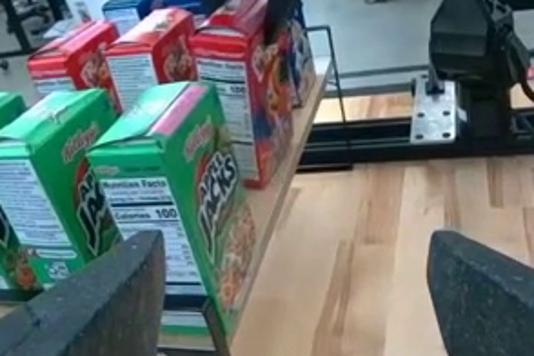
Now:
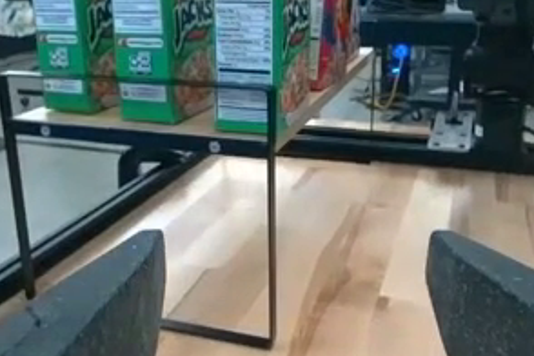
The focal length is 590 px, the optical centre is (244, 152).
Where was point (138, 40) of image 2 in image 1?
[49, 252]
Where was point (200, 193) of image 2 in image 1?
hidden
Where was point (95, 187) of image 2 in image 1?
hidden
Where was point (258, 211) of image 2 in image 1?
hidden
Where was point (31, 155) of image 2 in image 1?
hidden
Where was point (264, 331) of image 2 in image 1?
out of view
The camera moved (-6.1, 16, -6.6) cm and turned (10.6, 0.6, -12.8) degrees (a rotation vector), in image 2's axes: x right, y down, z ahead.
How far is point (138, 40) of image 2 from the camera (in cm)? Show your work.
In image 1: (49, 252)
Lens distortion: small
With the camera's turn undone = (49, 252) rotated by (-10.6, -0.6, 12.8) degrees = (3, 319)
Parallax in y = 319 - 40 = 279 px
Pixels from centre = 319 - 152 = 167 px
Depth = (focal length * move down - pixels from centre * move ahead) / parallax = (590 * 16 - 167 * (-6.6)) / 279 = (9440 - (-1102.2)) / 279 = 10542.2 / 279 = 37.8 cm
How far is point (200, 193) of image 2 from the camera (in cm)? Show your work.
In image 1: hidden, so can't triangulate
Estimated depth ~ 66.1 cm
